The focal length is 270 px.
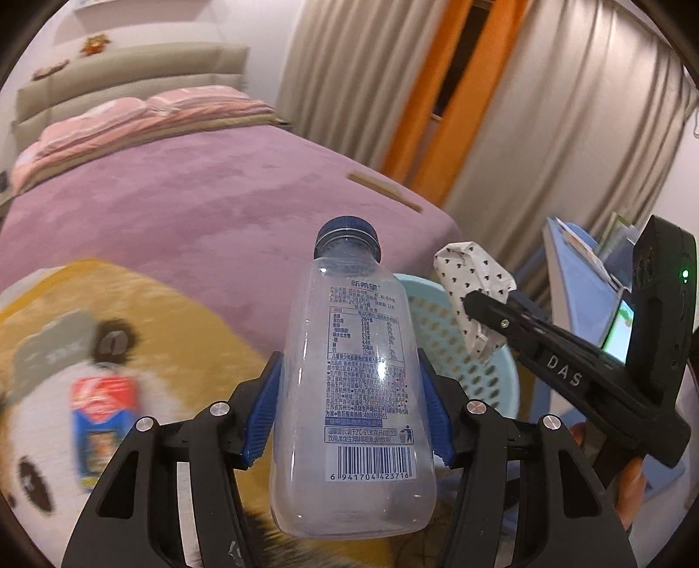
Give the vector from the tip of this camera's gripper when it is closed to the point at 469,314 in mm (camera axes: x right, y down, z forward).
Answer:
(80, -18, 37)

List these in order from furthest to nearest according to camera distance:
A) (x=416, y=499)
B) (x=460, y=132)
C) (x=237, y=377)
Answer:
(x=460, y=132), (x=237, y=377), (x=416, y=499)

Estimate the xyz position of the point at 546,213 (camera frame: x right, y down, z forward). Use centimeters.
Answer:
(119.8, -46.5, 127.4)

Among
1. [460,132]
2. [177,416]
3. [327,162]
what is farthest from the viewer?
[460,132]

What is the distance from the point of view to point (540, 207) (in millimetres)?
1289

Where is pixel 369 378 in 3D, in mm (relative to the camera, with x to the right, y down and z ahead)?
(7, 32, 94)

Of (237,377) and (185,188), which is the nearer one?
(237,377)

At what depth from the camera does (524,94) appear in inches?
39.30

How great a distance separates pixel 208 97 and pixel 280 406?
1.796 m

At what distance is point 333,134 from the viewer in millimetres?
1903

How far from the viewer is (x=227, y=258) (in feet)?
1.777

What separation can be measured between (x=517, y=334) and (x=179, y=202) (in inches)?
32.45

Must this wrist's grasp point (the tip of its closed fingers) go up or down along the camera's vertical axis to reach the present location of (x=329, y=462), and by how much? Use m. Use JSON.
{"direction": "down", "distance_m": 0.021}

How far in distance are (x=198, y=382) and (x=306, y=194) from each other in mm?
791

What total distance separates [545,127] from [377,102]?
1132 mm

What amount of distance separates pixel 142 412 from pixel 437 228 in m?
1.067

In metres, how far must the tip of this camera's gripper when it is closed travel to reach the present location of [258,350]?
0.330

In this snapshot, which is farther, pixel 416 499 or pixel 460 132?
pixel 460 132

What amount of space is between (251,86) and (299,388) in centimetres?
268.2

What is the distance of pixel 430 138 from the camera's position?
1.564m

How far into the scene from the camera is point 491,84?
110.9 cm

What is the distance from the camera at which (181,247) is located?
519 mm

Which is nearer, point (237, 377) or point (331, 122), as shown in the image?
point (237, 377)

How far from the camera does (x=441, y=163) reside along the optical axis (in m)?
1.554

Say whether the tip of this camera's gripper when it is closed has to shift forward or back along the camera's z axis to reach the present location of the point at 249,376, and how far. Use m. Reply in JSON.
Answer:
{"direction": "forward", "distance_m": 0.058}

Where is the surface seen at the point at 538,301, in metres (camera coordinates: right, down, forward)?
(1.331, 0.082, 1.569)

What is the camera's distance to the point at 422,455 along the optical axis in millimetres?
80
